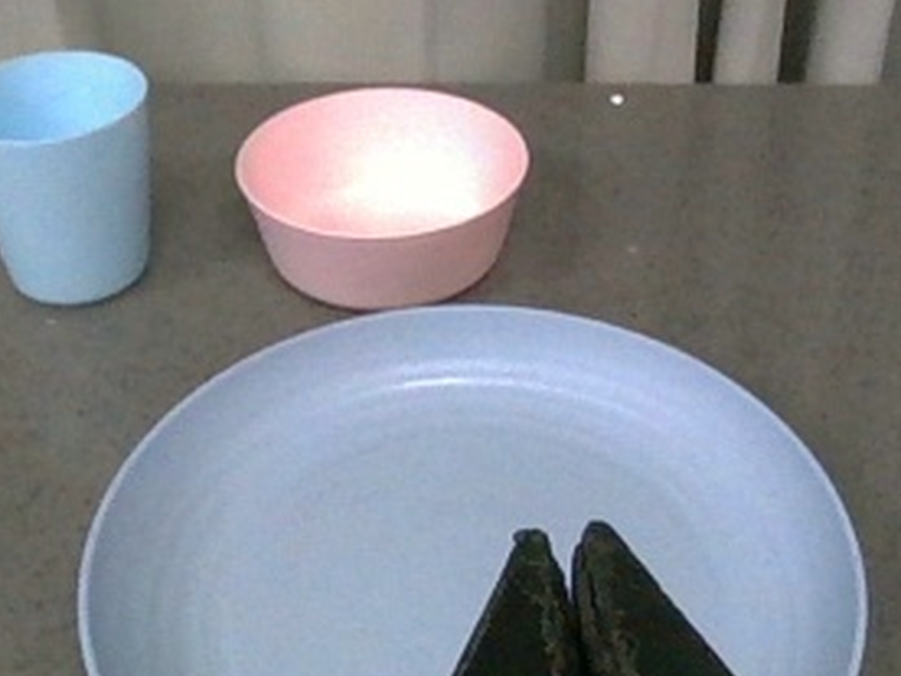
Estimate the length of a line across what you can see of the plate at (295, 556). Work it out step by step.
Actual span ≈ 22.3 cm
Edge pixels: (88, 675), (821, 470)
Span in the image = √((821 - 88)² + (675 - 470)²) = 761 px
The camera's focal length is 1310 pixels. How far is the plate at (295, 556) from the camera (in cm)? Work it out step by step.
Distance = focal length × actual span / span in the image = 1310 × 22.3 / 761 = 38.4 cm
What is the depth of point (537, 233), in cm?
57.9
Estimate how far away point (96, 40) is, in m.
0.705
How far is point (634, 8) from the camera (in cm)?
66.5
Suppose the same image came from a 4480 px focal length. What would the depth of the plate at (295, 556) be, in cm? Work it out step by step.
Distance = focal length × actual span / span in the image = 4480 × 22.3 / 761 = 131.3 cm
